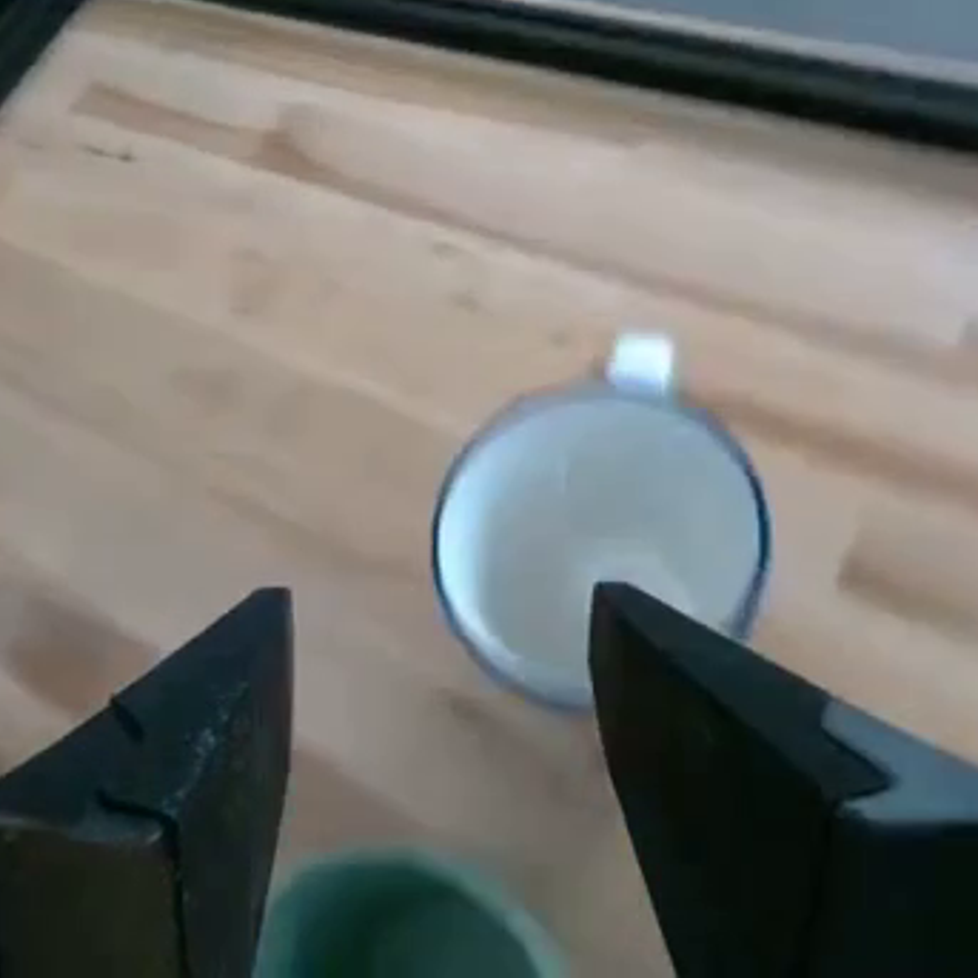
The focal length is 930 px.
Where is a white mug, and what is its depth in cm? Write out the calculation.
Pixel: (605, 491)
Edges: (453, 628), (743, 451)
Span in pixels = √((743 − 453)² + (628 − 451)²) = 340 px
Real span ≈ 8.5 cm
Depth = focal length × real span ÷ span in pixels = 930 × 8.5 ÷ 340 = 23.2 cm
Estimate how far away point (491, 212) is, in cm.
41.9
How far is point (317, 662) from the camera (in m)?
0.36
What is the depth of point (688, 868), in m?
0.08
